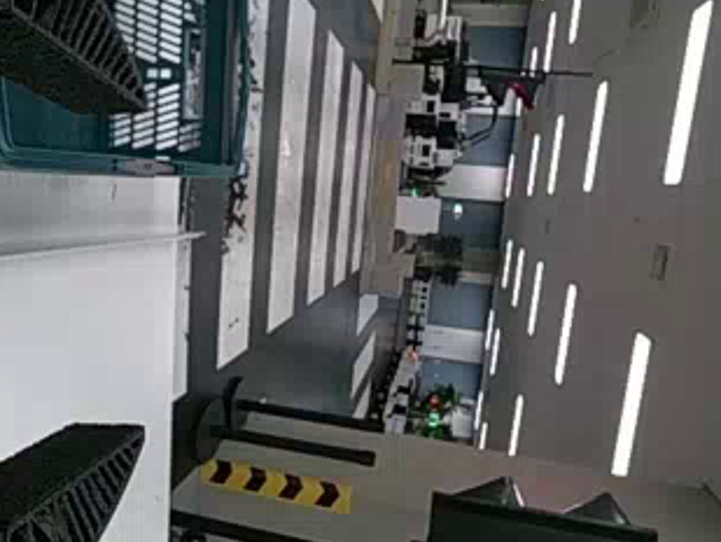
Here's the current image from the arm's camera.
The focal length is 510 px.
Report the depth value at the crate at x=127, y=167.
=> 34.5 centimeters
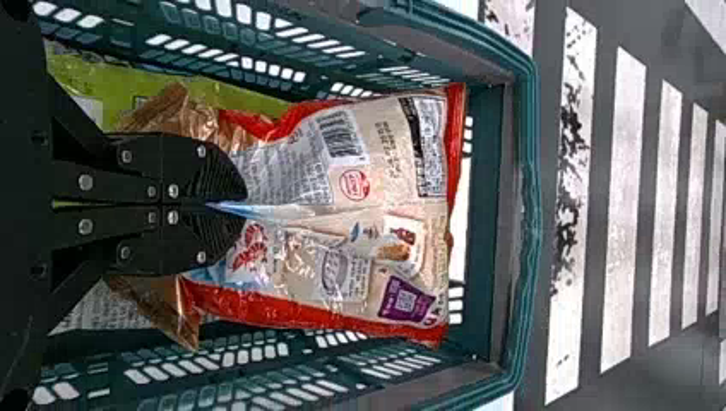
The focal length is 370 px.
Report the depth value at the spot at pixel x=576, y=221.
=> 223.5 centimeters
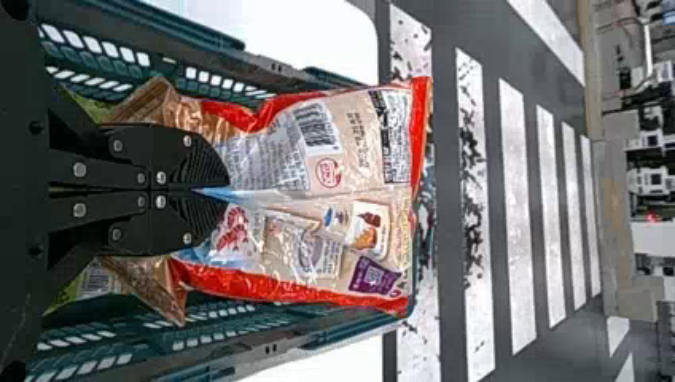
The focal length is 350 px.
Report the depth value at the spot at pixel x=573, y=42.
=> 487.9 centimeters
